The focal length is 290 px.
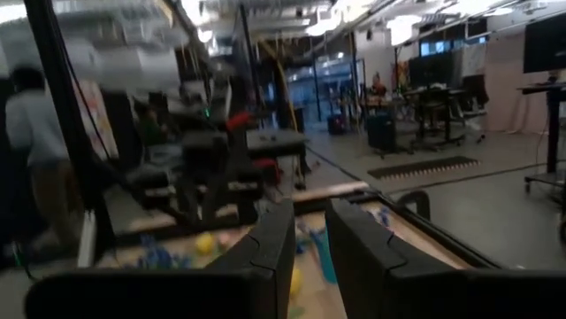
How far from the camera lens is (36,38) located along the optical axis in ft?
1.92

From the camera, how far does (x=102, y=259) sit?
0.67m

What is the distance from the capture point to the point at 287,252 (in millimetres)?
78

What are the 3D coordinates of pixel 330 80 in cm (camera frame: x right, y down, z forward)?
(83.9, -152.3, 544.0)

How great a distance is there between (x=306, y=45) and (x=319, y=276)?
5.33 m

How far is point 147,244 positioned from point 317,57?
526.3 centimetres

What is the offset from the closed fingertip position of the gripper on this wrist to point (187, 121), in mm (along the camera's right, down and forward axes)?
(-163, -79, 337)

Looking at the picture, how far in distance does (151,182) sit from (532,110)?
541.4 centimetres

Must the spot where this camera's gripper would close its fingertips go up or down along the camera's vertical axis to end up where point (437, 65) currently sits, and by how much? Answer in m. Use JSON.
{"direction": "up", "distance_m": 1.415}

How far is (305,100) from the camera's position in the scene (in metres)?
5.51

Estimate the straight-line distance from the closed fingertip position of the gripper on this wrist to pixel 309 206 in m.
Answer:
0.69

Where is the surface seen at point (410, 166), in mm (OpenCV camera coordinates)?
(1618, 67, 3723)

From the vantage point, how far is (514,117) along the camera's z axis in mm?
4427

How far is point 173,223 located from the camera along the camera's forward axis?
30.24 inches

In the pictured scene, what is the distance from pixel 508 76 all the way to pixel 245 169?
17.745 ft

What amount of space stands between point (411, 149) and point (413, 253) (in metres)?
4.87

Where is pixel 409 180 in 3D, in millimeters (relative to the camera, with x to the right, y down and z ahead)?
(1400, 219, 3267)

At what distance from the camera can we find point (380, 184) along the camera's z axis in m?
3.23

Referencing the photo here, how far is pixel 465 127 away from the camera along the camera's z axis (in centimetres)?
485.2

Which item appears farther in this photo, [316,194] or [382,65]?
[382,65]

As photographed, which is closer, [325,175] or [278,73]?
[278,73]

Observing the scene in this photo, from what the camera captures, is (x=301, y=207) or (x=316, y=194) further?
(x=316, y=194)

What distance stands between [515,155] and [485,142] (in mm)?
854

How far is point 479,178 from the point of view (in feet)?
9.91

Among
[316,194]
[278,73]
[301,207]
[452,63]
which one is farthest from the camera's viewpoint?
[452,63]

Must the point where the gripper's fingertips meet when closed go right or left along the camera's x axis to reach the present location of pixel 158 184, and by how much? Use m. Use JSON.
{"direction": "left", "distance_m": 0.200}

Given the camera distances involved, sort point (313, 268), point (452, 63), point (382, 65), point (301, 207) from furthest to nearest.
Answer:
point (382, 65) → point (452, 63) → point (301, 207) → point (313, 268)
